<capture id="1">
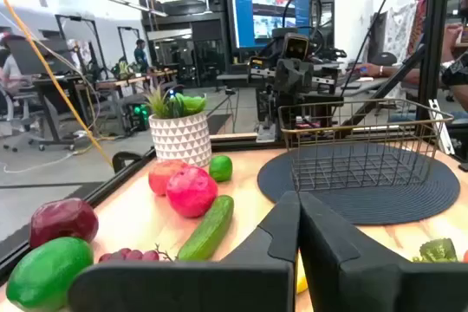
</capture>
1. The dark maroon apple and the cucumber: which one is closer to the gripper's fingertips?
cucumber
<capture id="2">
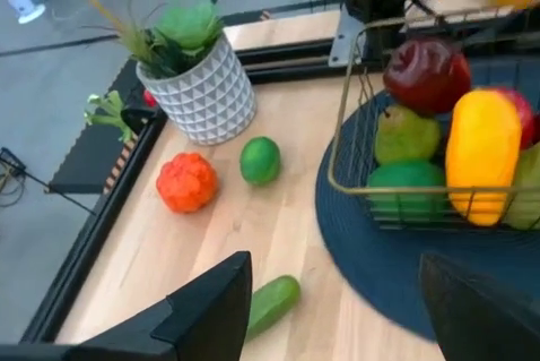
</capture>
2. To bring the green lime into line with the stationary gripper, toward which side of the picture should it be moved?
right
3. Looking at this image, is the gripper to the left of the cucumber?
No.
